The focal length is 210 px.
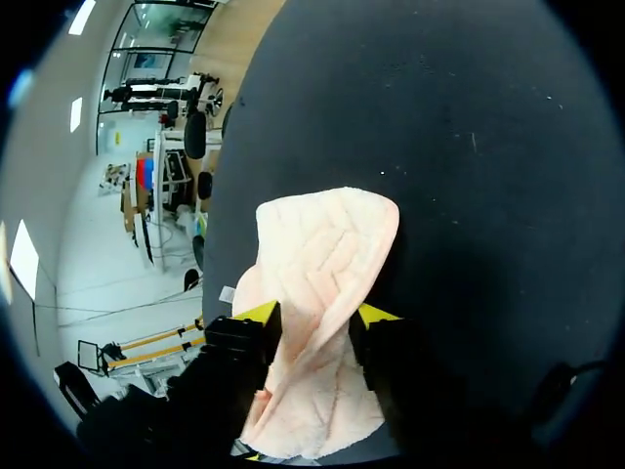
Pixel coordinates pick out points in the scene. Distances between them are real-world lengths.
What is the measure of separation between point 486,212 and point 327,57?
0.543ft

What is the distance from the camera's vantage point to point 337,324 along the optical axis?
9.5 cm

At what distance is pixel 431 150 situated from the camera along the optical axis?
0.10m

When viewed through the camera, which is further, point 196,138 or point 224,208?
point 196,138

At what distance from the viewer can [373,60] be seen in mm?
104

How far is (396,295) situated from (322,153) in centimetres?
11.3

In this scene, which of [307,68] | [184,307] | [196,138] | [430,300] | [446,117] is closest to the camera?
[446,117]

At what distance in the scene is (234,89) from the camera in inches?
56.86

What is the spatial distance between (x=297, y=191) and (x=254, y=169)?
0.240 ft

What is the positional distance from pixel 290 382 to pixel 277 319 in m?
0.04

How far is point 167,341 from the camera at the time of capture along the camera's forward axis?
55.18 inches

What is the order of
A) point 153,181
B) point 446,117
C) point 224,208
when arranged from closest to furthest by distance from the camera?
point 446,117, point 224,208, point 153,181

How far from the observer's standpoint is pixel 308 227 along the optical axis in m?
0.13

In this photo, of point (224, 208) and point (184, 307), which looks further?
point (184, 307)

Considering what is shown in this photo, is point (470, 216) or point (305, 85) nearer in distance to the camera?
point (470, 216)

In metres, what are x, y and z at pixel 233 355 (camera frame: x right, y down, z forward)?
(-0.031, 0.045, 0.062)

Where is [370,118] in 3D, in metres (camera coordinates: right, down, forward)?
(0.035, -0.075, 0.117)

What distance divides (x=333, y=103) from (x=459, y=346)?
191mm

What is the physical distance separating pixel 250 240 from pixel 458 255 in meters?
0.21

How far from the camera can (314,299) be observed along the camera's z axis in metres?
0.11

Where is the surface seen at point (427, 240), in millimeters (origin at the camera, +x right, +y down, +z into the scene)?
(62, 4, 105)

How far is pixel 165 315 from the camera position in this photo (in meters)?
1.65

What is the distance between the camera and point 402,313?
0.12 metres
